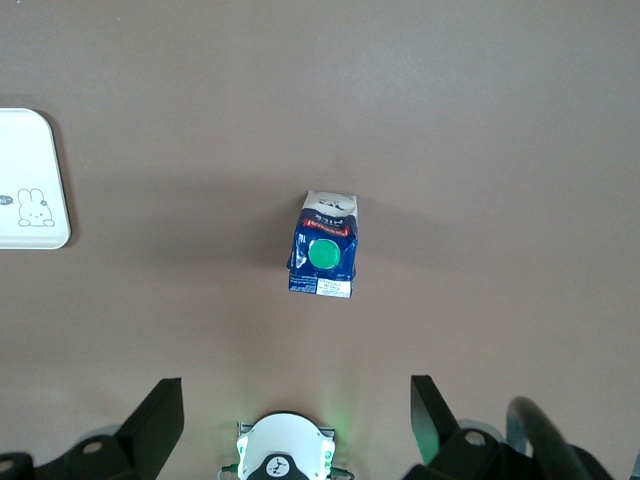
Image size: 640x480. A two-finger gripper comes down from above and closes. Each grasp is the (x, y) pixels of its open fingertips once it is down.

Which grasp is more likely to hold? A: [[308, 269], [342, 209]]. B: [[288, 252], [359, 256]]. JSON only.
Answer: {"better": "B", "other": "finger_hits_object"}

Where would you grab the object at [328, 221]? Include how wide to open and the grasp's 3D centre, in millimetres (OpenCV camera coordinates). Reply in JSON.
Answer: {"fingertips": [[285, 246], [362, 258]], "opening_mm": 90, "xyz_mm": [2, 13, 449]}

